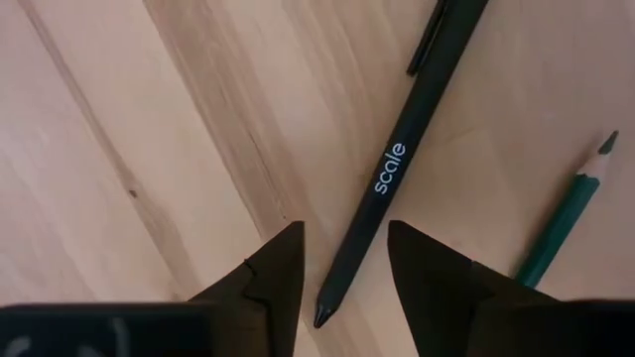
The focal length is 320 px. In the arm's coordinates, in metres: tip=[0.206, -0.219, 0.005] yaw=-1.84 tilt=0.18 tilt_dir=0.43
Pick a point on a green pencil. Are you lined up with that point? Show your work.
Green pencil: pixel (563, 220)
Where the gripper would land: (351, 217)
Gap right in the picture ~ 0.081 m
Gap up in the picture ~ 0.001 m
Picture right, in the arm's axes = (cos(yaw), sin(yaw)) = (cos(-1.84), sin(-1.84)) = (-0.266, -0.964)
Picture up, in the arm's axes = (-sin(yaw), cos(yaw)) = (0.964, -0.266)
Move = gap right * picture right + gap up * picture up = 0.081 * (-0.266, -0.964) + 0.001 * (0.964, -0.266) = (-0.021, -0.078) m
New position = tip + move = (0.206, -0.219) + (-0.021, -0.078) = (0.185, -0.297) m
Length of the move = sqrt((-0.021)**2 + (-0.078)**2) = 0.081 m
Lined up (within 0.02 m)? 0.081 >= 0.02, so no
